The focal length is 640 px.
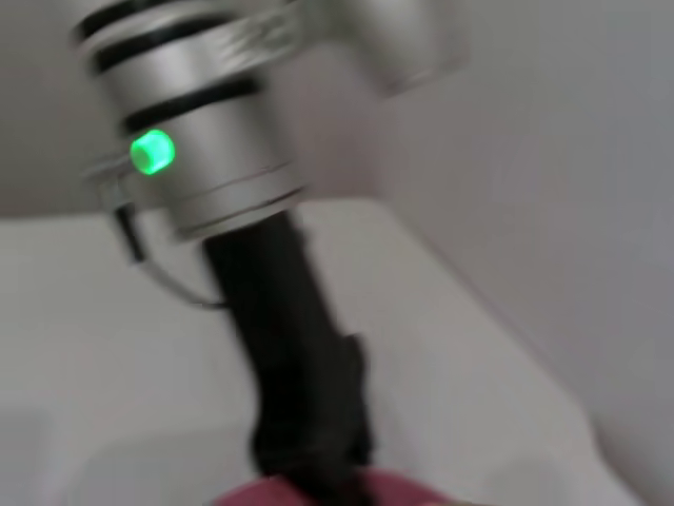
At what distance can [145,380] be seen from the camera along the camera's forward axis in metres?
0.481

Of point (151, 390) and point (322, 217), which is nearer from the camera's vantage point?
point (151, 390)

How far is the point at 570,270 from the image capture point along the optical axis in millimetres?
477

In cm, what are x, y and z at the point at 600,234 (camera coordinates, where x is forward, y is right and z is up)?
(44.4, 17.7, 1.4)

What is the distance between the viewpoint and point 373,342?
1.821ft

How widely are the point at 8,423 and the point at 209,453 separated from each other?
0.442 feet

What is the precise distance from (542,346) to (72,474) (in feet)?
1.183

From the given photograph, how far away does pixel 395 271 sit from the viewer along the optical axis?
662 millimetres

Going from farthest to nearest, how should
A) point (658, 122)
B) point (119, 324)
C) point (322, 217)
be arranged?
point (322, 217), point (119, 324), point (658, 122)

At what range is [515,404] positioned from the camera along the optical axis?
513mm

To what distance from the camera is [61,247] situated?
0.612 meters

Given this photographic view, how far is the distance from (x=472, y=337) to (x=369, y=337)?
97 millimetres

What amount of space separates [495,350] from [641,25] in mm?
292

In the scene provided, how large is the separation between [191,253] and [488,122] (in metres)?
0.300

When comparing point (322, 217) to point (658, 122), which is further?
point (322, 217)

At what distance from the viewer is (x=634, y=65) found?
39.2 centimetres

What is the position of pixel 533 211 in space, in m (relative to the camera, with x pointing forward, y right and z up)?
(0.502, 0.148, 0.034)

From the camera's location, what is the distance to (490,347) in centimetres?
57.1

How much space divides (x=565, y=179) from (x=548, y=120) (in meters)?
0.045

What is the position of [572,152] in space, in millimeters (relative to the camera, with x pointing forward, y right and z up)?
(452, 161, 72)

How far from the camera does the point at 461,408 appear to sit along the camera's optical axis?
50.2cm

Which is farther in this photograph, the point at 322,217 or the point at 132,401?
the point at 322,217

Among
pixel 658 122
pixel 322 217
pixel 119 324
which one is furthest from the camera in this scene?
pixel 322 217
